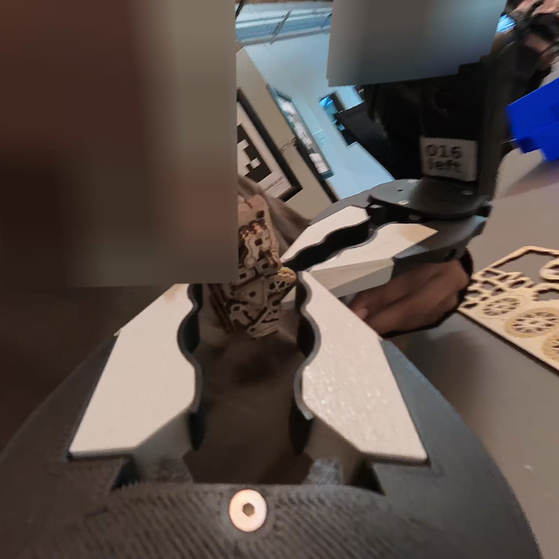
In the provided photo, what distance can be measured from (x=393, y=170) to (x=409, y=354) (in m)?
1.038

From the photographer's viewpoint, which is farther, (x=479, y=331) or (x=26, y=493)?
(x=479, y=331)

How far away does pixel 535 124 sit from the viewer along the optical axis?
18.68 inches

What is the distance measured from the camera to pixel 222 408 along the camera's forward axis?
0.236 m

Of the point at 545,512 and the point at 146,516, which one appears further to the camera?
the point at 545,512

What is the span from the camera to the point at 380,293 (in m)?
0.207

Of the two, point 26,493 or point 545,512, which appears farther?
point 545,512

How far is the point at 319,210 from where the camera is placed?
1.023m

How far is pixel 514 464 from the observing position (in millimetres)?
157

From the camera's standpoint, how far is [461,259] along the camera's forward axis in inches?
9.76

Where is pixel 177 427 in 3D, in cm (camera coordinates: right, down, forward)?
(-2.3, 3.3, 6.4)

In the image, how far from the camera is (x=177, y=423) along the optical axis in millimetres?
64

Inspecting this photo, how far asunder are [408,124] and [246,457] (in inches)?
43.93

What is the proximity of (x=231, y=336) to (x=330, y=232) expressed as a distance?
0.385ft

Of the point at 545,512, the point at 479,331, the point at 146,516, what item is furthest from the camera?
the point at 479,331

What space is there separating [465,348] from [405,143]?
101.0 cm

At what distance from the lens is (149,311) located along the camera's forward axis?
99 mm

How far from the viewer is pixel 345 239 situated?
0.214m

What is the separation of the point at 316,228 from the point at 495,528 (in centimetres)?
17.6

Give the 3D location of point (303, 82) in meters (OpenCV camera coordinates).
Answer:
(0.304, -2.769, 4.591)

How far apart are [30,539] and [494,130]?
0.871ft

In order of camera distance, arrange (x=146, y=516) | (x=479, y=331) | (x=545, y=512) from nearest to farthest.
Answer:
1. (x=146, y=516)
2. (x=545, y=512)
3. (x=479, y=331)

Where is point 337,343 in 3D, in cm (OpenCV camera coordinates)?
(1.6, 1.9, 9.1)
